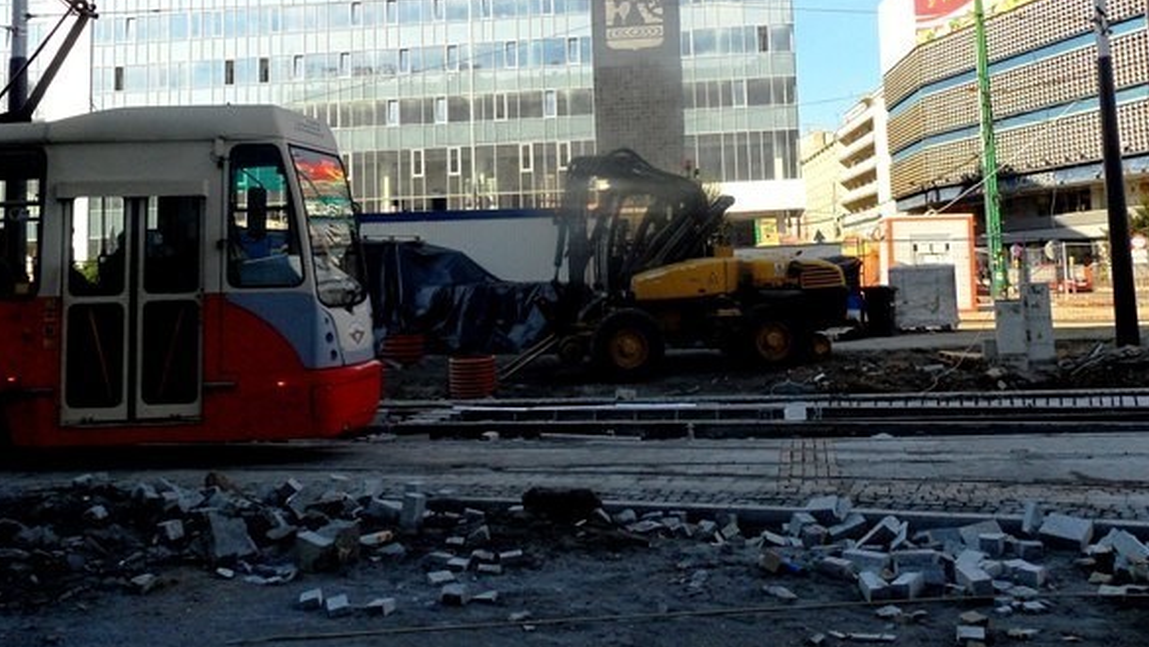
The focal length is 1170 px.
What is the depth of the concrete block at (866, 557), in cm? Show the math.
Endpoints: (842, 557), (890, 562)
True size ≈ 23.6 cm
Size in the image = √((890 − 842)² + (562 − 557)²) = 48 px
Depth = focal length × true size ÷ size in the image = 1170 × 23.6 ÷ 48 = 575.2 cm
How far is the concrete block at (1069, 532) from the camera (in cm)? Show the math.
Endpoints: (1039, 526), (1093, 536)
True size ≈ 29.5 cm
Size in the image = √((1093 − 1039)² + (536 − 526)²) = 55 px
Depth = focal length × true size ÷ size in the image = 1170 × 29.5 ÷ 55 = 627.5 cm
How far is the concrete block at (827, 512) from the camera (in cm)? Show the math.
Endpoints: (802, 510), (852, 510)
True size ≈ 28.8 cm
Size in the image = 852 − 802 = 50 px
Depth = focal length × true size ÷ size in the image = 1170 × 28.8 ÷ 50 = 673.9 cm
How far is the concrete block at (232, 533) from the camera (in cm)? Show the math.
Endpoints: (216, 510), (217, 561)
True size ≈ 27.9 cm
Size in the image = √((217 − 216)² + (561 − 510)²) = 51 px
Depth = focal length × true size ÷ size in the image = 1170 × 27.9 ÷ 51 = 640.1 cm
